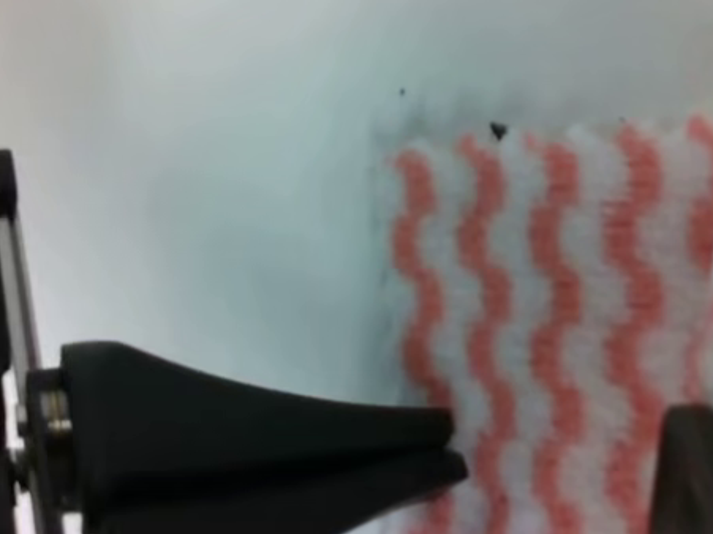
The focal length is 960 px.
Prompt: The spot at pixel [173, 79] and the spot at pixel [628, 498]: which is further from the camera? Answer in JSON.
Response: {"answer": "spot at pixel [173, 79]"}

